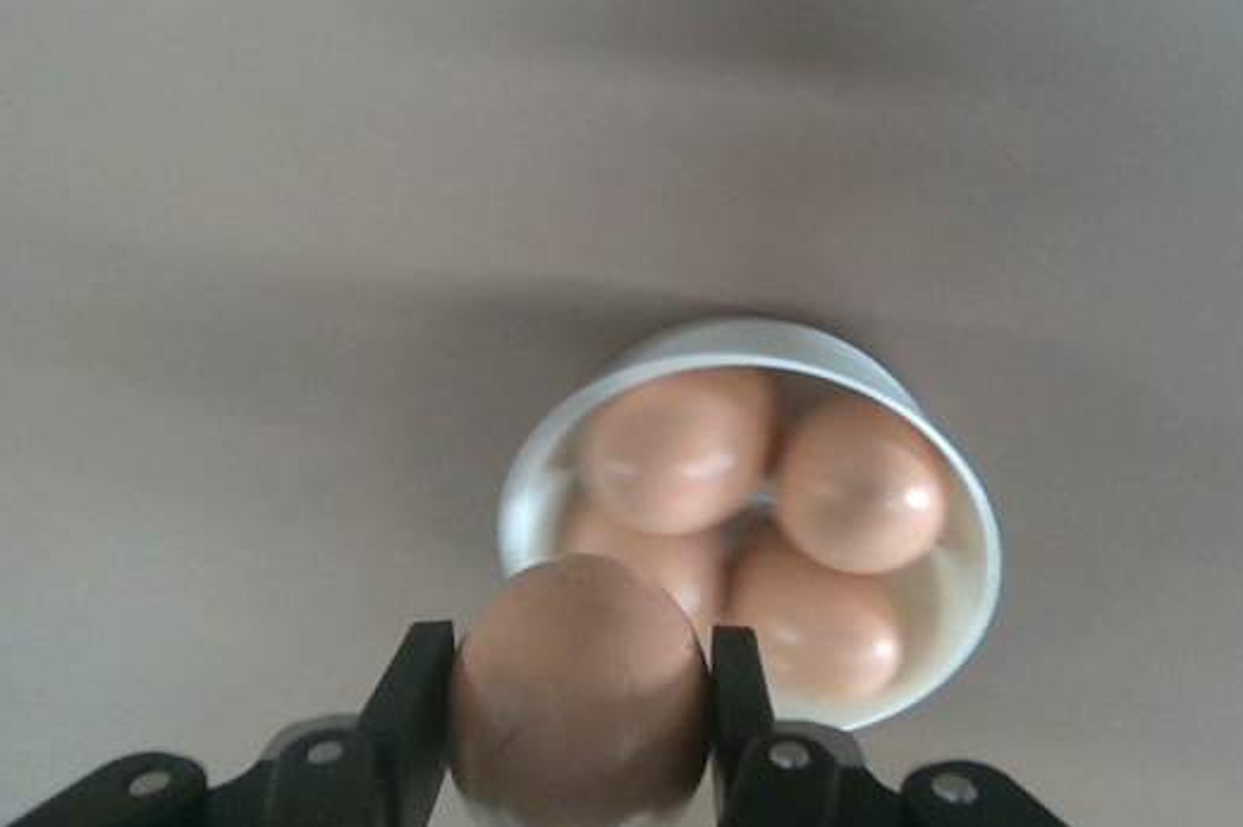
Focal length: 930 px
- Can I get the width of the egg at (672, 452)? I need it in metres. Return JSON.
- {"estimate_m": 0.046}
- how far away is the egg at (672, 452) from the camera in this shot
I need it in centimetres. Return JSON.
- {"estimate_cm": 21.2}
